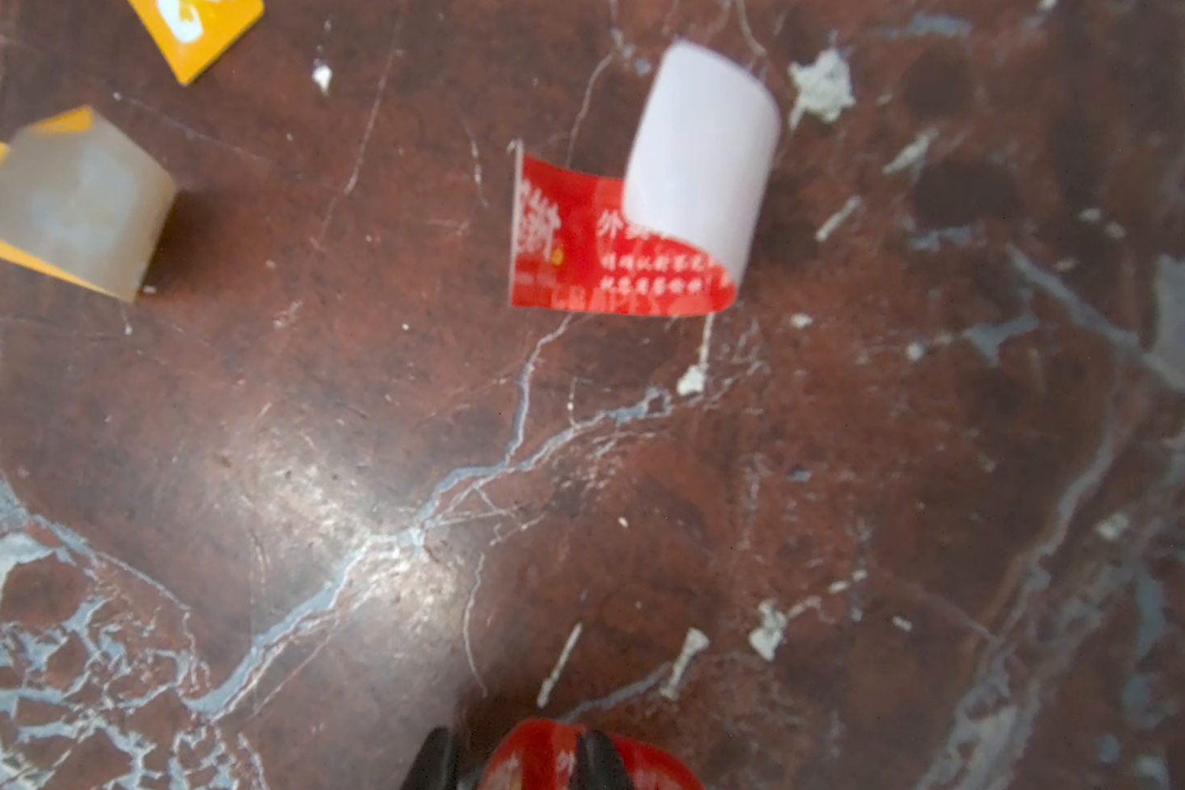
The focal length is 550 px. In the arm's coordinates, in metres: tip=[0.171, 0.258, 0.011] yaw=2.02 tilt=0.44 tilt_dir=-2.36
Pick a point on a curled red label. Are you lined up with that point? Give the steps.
Curled red label: pixel (659, 783)
Where the gripper would land: (518, 747)
Offset right in the picture ~ 0.025 m
Offset up in the picture ~ -0.004 m
Picture right, in the arm's axes = (cos(yaw), sin(yaw)) = (cos(2.02), sin(2.02)) = (-0.434, 0.901)
Picture up, in the arm's axes = (-sin(yaw), cos(yaw)) = (-0.901, -0.434)
Move = offset right * picture right + offset up * picture up = 0.025 * (-0.434, 0.901) + (-0.004) * (-0.901, -0.434) = (-0.007, 0.024) m
Target = tip + move = (0.171, 0.258) + (-0.007, 0.024) = (0.164, 0.282) m
Length of the move = sqrt((-0.007)**2 + 0.024**2) = 0.025 m
Lined up (within 0.02 m)? 0.025 >= 0.02, so no
